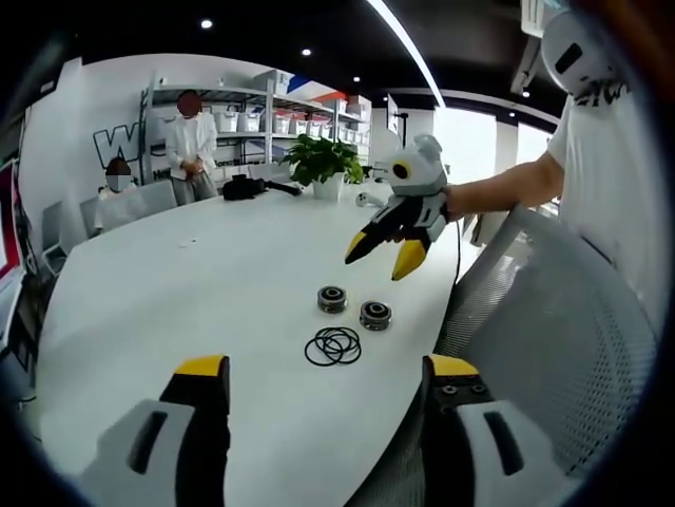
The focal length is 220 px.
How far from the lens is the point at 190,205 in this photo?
94.0 centimetres

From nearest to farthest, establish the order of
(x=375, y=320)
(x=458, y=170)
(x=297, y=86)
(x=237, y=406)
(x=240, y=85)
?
(x=237, y=406), (x=375, y=320), (x=240, y=85), (x=297, y=86), (x=458, y=170)

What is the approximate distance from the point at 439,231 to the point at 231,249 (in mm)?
434

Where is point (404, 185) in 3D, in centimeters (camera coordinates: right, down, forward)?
(9.7, -9.7, 28.3)

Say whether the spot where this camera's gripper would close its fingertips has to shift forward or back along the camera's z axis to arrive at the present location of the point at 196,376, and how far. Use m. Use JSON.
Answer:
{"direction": "back", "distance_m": 0.040}

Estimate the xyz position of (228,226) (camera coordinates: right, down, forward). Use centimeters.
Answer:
(-32.6, -9.2, 63.2)

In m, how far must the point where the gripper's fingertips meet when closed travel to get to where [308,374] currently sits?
0.121

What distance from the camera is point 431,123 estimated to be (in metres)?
4.541

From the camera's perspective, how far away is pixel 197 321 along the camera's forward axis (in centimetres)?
26.5

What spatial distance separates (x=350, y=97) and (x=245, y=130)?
3.295 metres

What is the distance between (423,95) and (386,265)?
5.985 meters

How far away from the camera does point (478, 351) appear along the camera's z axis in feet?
0.755

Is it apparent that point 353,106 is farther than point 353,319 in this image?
Yes

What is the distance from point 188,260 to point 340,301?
1.185 ft

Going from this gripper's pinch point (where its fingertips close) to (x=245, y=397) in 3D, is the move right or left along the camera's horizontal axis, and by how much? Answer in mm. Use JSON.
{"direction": "left", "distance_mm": 91}

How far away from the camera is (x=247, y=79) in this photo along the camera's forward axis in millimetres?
2289

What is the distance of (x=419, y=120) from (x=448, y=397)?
6235 millimetres

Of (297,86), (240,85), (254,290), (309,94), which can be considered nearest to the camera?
(254,290)

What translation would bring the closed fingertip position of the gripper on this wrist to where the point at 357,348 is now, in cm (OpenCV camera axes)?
(2.4, 5.0, 13.1)

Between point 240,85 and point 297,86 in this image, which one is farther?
point 297,86

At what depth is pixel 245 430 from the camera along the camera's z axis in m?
0.144

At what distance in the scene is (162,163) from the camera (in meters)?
1.810

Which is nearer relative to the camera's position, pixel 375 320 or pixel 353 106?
pixel 375 320

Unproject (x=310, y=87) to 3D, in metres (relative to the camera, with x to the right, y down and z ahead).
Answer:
(-0.428, -3.161, 3.274)

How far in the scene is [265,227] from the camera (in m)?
0.622

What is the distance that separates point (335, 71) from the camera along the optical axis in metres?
3.290

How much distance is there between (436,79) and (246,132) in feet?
13.456
